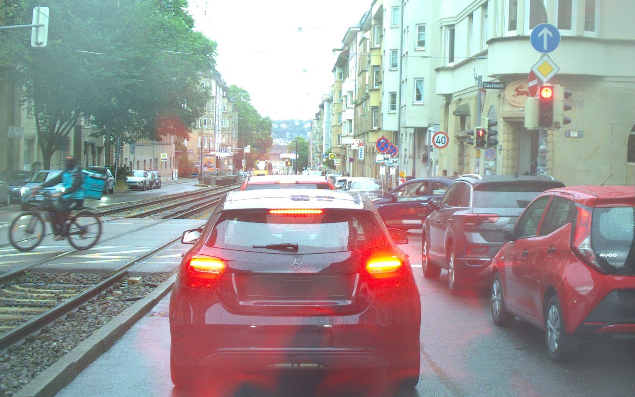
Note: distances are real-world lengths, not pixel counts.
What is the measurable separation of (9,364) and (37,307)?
15.2 feet

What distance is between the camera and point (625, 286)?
29.5 ft

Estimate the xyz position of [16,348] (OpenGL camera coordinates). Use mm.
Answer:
(-2667, -1367, -10113)

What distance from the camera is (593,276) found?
9045 millimetres

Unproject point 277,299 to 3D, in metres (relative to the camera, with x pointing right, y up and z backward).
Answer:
(-0.26, -0.70, -7.60)

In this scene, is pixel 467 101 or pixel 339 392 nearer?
pixel 339 392

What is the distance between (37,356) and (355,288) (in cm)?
364

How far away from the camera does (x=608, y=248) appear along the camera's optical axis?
29.5ft

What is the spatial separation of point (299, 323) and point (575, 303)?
259 centimetres

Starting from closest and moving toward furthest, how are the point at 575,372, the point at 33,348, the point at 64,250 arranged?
1. the point at 575,372
2. the point at 33,348
3. the point at 64,250

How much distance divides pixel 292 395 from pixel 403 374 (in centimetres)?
76

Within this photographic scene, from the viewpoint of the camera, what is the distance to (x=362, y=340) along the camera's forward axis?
24.7 feet

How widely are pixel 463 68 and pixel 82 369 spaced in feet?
133

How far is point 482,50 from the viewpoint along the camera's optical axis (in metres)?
44.7

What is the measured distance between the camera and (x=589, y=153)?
112 ft

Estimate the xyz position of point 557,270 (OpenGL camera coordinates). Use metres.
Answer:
(2.05, -0.64, -9.56)

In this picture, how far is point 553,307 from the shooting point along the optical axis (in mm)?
9630

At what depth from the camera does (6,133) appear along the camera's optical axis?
6305 cm

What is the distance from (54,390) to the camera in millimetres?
7732

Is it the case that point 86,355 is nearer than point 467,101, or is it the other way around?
point 86,355

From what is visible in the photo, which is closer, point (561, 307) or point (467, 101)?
point (561, 307)

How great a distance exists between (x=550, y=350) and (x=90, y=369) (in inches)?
143

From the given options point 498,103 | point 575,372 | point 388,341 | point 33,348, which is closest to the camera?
point 388,341
